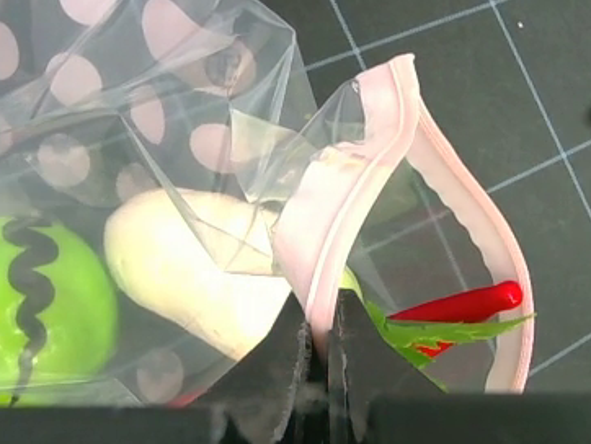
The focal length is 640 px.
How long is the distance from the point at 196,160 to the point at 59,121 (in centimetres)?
7.3

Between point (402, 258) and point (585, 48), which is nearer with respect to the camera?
point (402, 258)

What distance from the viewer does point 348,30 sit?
14.79 inches

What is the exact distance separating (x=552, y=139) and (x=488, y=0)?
98mm

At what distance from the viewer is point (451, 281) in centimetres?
37.8

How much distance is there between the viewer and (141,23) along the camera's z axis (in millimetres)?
358

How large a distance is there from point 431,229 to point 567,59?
0.153m

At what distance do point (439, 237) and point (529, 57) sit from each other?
0.136 metres

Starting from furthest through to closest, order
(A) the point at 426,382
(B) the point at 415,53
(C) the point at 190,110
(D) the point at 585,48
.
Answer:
(D) the point at 585,48
(B) the point at 415,53
(C) the point at 190,110
(A) the point at 426,382

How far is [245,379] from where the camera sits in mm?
91

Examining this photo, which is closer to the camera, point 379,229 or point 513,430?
point 513,430

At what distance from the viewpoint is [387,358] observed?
0.321 feet

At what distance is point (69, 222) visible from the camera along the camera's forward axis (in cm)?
32.2

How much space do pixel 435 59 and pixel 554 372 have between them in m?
0.203

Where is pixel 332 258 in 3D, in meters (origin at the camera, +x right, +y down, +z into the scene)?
(0.007, 0.007, 0.124)

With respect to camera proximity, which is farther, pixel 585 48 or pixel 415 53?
pixel 585 48

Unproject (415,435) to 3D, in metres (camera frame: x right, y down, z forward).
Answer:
(0.006, 0.011, 0.033)

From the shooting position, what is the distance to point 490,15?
0.402m

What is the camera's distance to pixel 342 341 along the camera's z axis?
0.346 feet

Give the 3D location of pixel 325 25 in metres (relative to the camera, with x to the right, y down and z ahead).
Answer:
(0.018, -0.115, 0.373)

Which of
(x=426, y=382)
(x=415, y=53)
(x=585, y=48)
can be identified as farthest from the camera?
(x=585, y=48)

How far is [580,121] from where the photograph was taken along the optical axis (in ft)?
1.332
